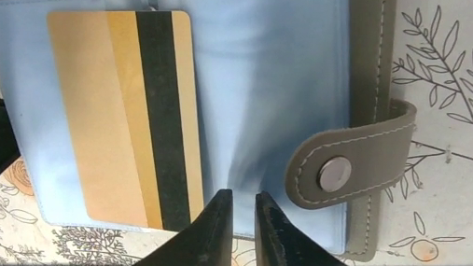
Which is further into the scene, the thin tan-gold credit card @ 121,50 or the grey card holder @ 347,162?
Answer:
thin tan-gold credit card
